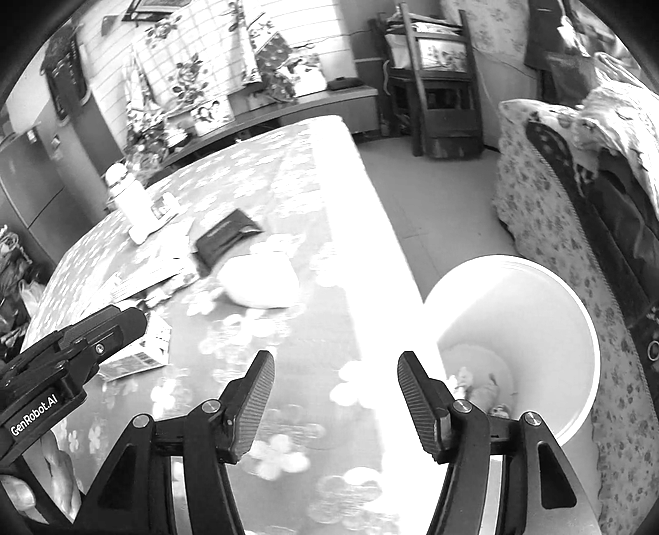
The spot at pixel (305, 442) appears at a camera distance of 15 cm.
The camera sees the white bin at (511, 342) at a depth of 38 cm.
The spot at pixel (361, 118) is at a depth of 117 cm.
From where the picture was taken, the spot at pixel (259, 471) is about 14 cm away.
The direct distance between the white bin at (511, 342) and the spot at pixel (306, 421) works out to 42 cm.
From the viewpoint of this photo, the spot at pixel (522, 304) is 32 cm away.
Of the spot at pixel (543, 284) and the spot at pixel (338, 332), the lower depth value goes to the spot at pixel (338, 332).
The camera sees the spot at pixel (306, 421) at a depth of 16 cm.
